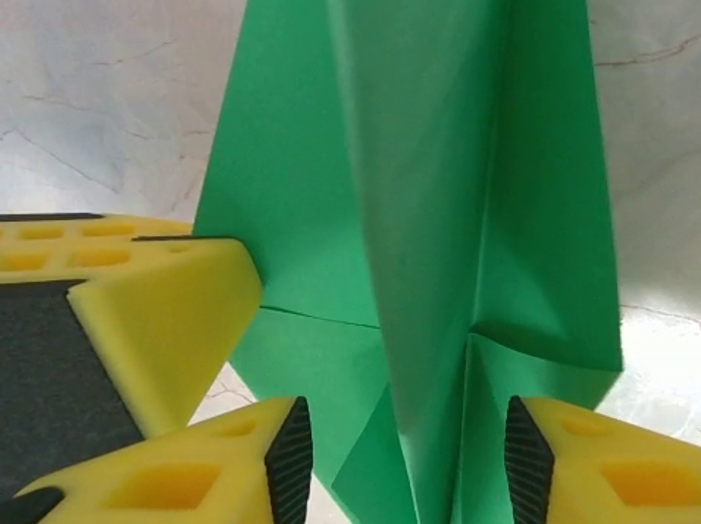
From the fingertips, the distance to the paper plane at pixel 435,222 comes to 0.036 metres.
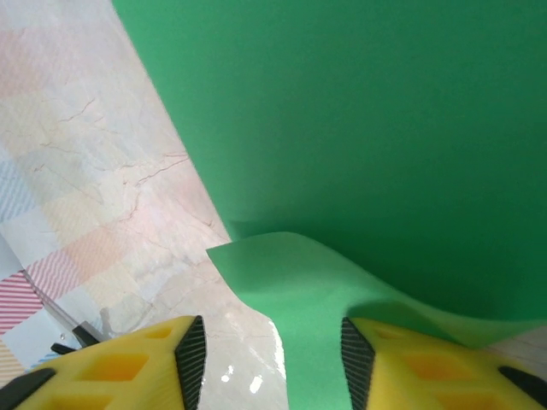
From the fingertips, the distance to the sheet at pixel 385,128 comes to 0.062 metres.
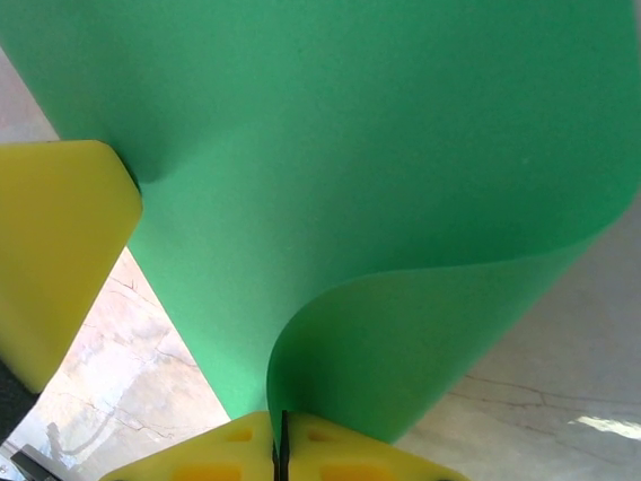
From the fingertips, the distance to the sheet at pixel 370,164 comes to 0.060 metres.
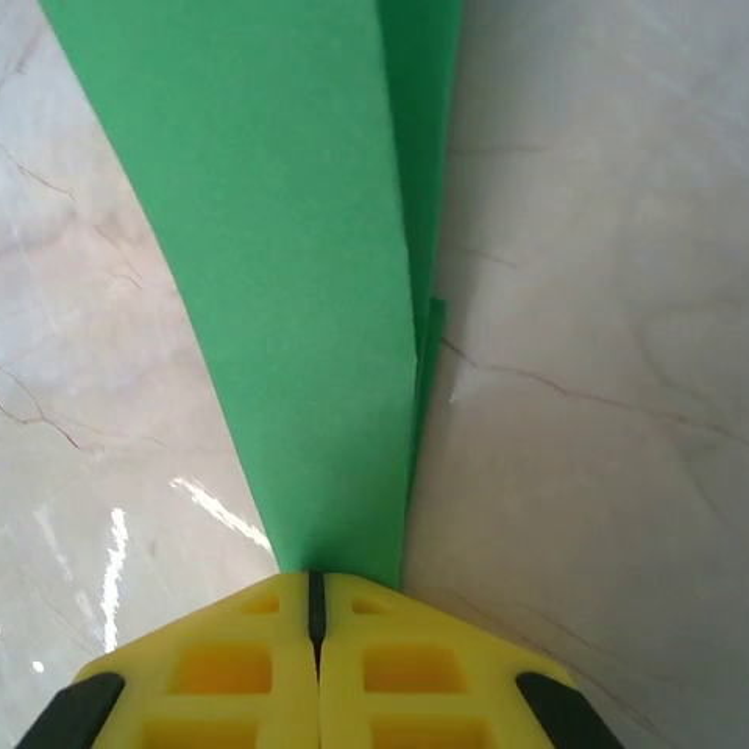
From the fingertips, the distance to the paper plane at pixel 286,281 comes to 0.050 metres.
